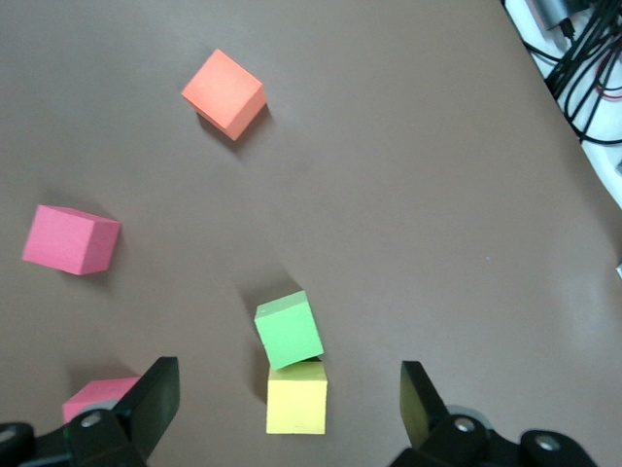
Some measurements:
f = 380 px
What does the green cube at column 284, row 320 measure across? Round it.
Somewhere near 6 centimetres.
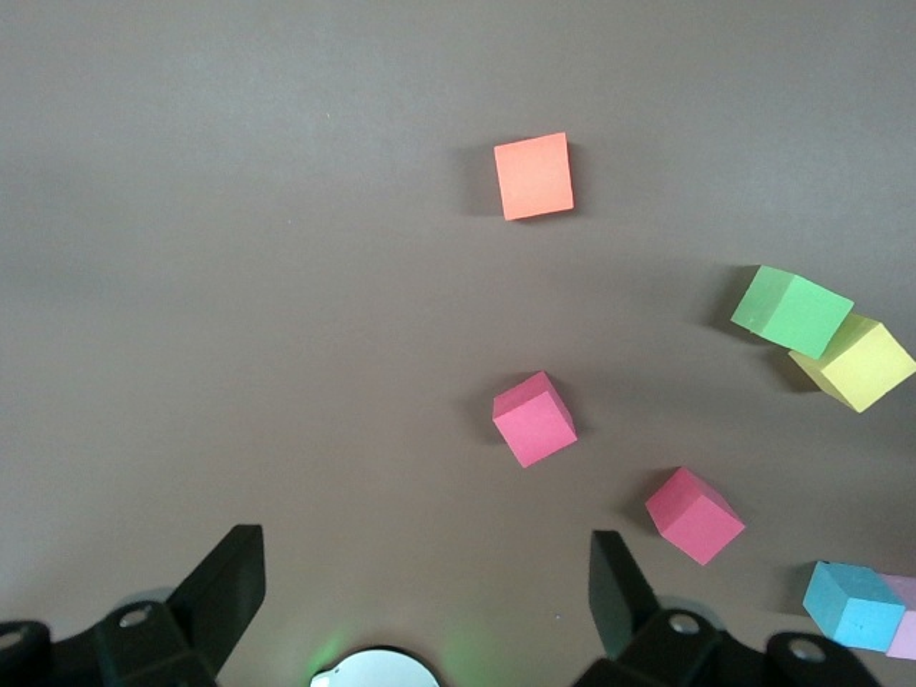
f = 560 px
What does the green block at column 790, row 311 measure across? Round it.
Somewhere near 6 centimetres.
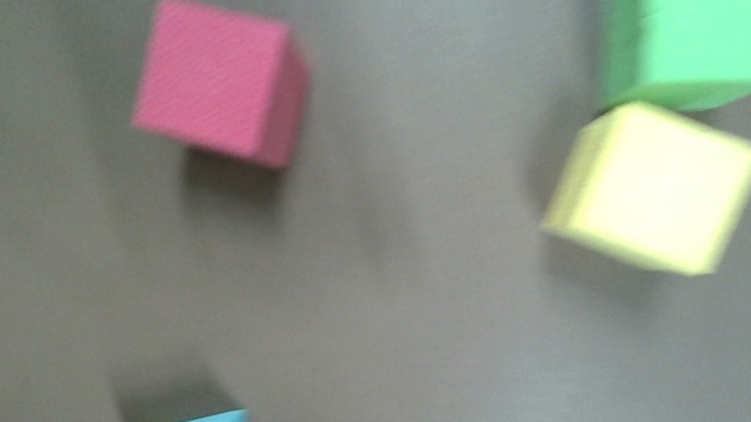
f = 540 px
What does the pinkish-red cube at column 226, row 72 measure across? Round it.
Somewhere near 8 centimetres.
